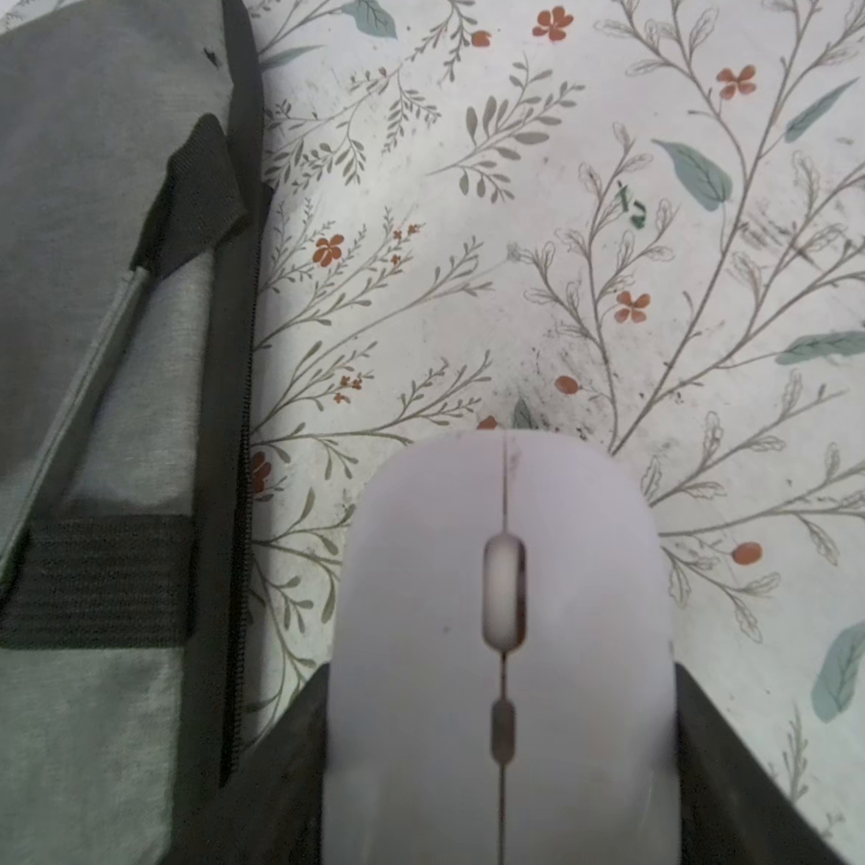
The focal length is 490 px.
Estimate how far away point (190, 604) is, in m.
0.152
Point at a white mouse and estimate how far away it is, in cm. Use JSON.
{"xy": [459, 777], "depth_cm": 7.1}
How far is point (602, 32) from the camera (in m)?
0.198
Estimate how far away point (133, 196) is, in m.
0.198
